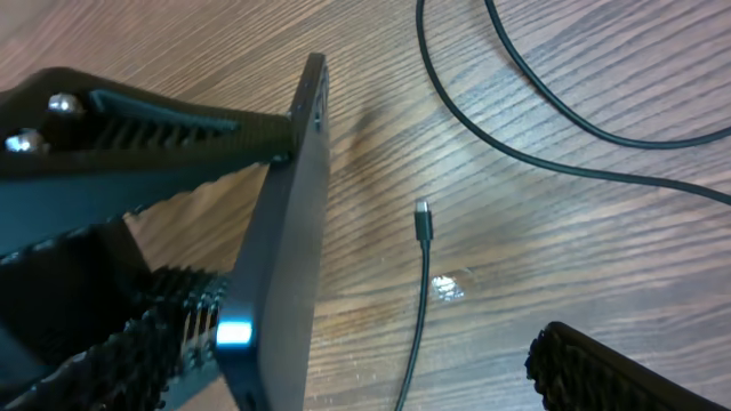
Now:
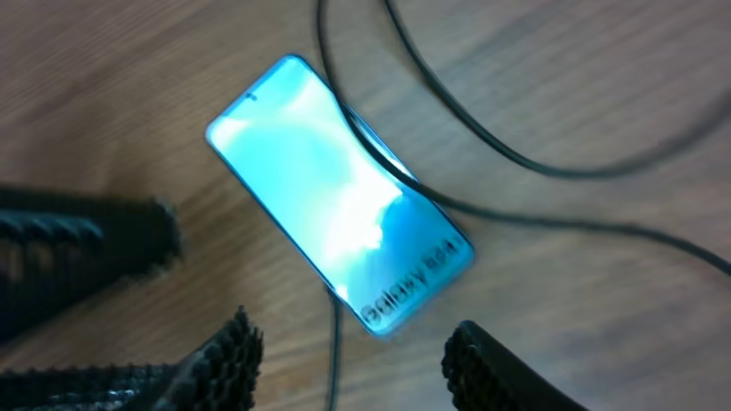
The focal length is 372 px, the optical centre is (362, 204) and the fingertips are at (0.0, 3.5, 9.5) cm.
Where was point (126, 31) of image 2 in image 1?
[267, 26]
